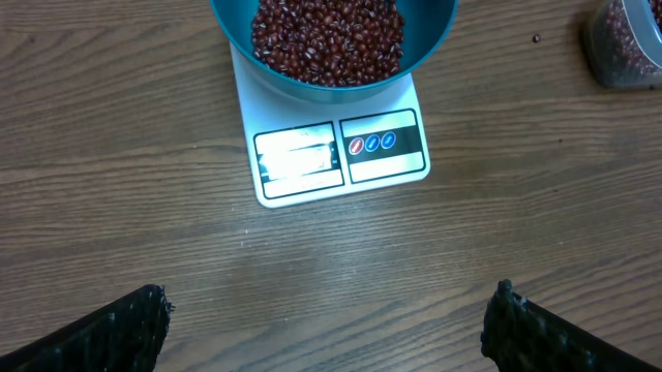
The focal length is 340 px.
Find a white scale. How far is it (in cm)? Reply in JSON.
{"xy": [332, 150], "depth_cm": 28.7}
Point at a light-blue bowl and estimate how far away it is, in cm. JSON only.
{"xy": [428, 14], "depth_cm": 25.6}
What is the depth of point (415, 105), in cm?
29.6
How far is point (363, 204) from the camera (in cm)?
30.0
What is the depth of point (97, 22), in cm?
30.6
